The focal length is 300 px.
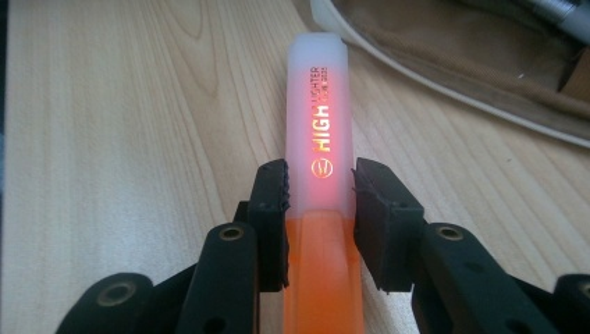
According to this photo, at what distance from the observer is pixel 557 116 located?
128 mm

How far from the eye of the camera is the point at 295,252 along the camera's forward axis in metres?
0.08

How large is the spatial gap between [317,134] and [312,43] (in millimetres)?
40

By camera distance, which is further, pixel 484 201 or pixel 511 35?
pixel 511 35

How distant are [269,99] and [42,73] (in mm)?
122

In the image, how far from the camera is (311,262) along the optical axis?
76mm

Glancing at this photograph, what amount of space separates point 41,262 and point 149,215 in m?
0.04

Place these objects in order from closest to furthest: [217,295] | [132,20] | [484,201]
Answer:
[217,295] → [484,201] → [132,20]

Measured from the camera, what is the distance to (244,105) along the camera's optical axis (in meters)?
0.14

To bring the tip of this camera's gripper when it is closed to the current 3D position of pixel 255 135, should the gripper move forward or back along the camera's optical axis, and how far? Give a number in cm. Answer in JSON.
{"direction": "forward", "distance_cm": 2.2}

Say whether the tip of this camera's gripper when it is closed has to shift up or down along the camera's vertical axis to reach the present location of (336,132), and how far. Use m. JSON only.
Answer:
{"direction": "up", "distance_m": 0.017}

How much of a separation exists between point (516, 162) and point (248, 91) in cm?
12.1

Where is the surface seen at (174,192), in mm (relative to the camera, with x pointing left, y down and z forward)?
(50, 11, 126)

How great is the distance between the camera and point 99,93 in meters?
0.15

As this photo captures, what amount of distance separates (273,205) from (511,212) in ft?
0.33

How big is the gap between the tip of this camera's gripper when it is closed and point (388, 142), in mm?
40

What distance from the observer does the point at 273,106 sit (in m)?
0.14

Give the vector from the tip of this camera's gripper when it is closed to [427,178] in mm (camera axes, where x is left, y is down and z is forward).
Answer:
(-45, -2, 10)

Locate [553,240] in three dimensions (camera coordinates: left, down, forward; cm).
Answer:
(-9.6, 2.7, 11.1)

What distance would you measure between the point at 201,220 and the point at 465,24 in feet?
0.50

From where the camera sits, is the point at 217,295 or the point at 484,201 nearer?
the point at 217,295

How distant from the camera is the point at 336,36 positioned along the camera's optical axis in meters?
0.12

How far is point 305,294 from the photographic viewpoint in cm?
7.3

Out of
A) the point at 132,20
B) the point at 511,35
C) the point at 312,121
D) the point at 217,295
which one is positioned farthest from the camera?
the point at 132,20

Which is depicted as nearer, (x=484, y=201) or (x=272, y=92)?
(x=484, y=201)

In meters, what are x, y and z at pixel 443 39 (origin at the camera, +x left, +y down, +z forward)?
(-0.071, -0.061, 0.144)

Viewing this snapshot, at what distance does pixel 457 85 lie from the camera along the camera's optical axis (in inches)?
5.40
